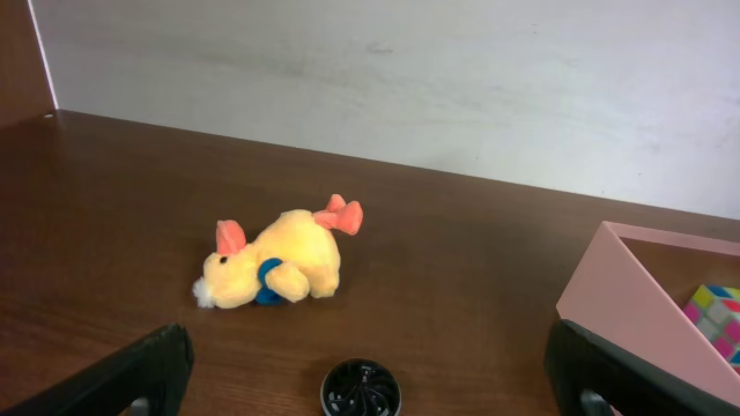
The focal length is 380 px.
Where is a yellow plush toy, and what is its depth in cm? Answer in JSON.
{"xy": [268, 270], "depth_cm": 30.1}
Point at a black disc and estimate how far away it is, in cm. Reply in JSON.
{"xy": [361, 392], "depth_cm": 23.7}
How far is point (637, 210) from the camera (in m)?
0.600
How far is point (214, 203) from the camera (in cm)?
44.1
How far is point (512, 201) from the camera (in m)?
0.562
